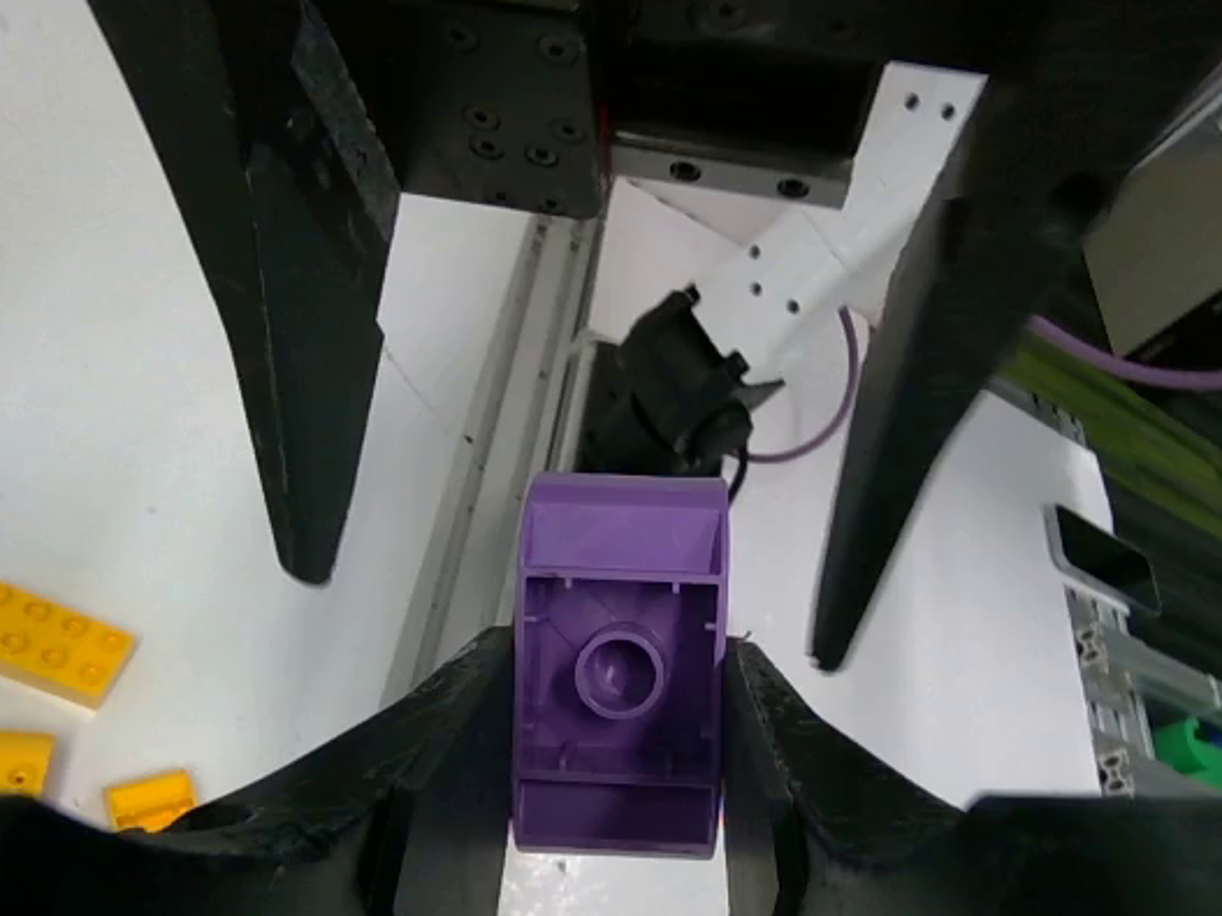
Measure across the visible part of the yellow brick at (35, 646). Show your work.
Real size ~ 3.3 cm
Edges: (23, 680), (52, 604)
Apparent size = sqrt((52 - 23)**2 + (680 - 604)**2) = 81 px
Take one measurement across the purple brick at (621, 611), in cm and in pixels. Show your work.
Real size ~ 5.8 cm
Edges: (614, 849), (625, 479)
Apparent size = sqrt((625 - 614)**2 + (849 - 479)**2) = 370 px
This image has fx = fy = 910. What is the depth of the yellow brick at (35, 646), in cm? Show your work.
Depth = focal length * real size / apparent size = 910 * 3.3 / 81 = 37.1 cm
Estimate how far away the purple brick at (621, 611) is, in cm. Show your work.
Depth = focal length * real size / apparent size = 910 * 5.8 / 370 = 14.3 cm
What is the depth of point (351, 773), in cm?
8.7
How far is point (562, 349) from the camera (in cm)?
65.6
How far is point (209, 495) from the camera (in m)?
0.47
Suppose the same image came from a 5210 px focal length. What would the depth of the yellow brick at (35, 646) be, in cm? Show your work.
Depth = focal length * real size / apparent size = 5210 * 3.3 / 81 = 212.3 cm
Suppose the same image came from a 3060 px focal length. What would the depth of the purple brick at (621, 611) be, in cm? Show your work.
Depth = focal length * real size / apparent size = 3060 * 5.8 / 370 = 48.0 cm
